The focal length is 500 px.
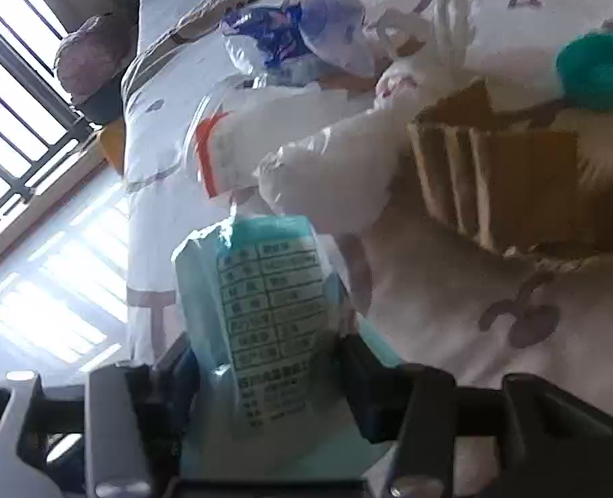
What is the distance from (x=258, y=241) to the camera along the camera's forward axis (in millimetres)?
116

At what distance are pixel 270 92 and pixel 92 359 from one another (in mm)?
1200

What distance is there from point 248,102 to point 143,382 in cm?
24.8

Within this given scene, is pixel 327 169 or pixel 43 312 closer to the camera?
pixel 327 169

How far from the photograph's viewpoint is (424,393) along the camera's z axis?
3.36 inches

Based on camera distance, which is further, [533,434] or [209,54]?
[209,54]

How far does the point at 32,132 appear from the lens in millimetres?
2001

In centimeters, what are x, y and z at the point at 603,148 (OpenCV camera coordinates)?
(13.8, -4.4, 20.0)

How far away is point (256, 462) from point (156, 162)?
36.9 centimetres

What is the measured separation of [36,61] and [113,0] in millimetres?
520

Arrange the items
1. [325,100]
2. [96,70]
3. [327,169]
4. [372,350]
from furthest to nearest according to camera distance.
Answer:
[96,70], [325,100], [327,169], [372,350]

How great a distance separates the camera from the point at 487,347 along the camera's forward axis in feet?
0.599

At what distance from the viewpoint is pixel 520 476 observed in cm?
5.8

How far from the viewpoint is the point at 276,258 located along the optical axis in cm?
11.6

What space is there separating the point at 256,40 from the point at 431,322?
255 millimetres

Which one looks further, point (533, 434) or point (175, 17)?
point (175, 17)

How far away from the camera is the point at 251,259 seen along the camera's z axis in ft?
0.373

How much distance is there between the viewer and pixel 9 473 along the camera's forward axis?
54 mm

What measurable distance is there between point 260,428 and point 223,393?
12 mm

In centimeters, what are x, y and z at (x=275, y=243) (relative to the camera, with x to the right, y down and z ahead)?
(-0.7, -0.1, 11.7)

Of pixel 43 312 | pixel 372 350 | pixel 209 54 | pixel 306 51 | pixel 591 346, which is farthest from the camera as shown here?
pixel 43 312

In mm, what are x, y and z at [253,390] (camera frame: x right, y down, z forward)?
(-12, 32, 109)

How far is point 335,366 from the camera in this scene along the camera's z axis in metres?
0.116
